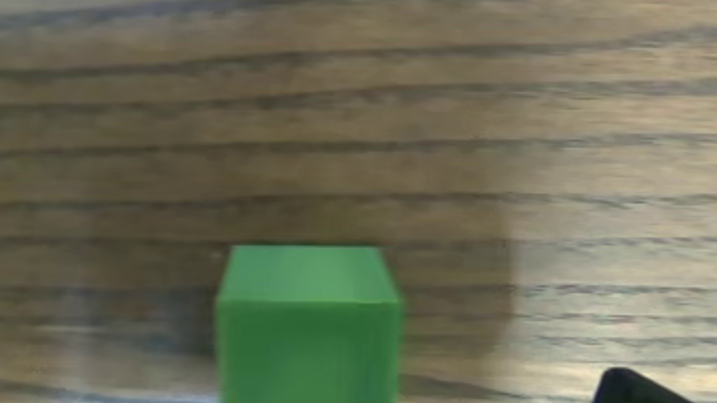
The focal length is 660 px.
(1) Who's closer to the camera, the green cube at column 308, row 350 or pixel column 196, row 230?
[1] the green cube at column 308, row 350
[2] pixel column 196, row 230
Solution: 1
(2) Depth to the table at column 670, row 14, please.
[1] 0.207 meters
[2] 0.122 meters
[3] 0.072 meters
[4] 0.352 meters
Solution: 2
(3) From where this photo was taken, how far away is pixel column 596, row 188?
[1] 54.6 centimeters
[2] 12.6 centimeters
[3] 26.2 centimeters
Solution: 2
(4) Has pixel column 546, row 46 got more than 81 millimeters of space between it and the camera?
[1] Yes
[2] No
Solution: 1
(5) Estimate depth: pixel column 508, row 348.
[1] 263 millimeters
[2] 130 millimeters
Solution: 2
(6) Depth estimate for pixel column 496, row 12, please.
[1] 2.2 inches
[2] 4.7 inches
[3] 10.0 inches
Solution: 2
